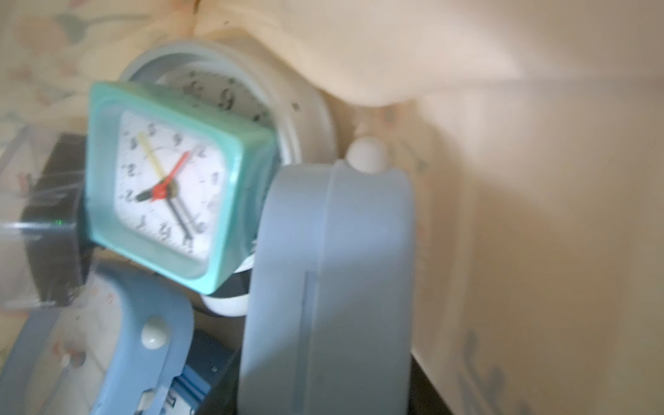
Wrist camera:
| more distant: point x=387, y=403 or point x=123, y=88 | point x=123, y=88 |
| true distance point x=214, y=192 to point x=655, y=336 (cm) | 16.8 |
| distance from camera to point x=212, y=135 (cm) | 10.0 |
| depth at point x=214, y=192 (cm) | 10.5 |
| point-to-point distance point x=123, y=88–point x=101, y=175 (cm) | 3.3 |
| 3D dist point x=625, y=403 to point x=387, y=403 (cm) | 10.9 |
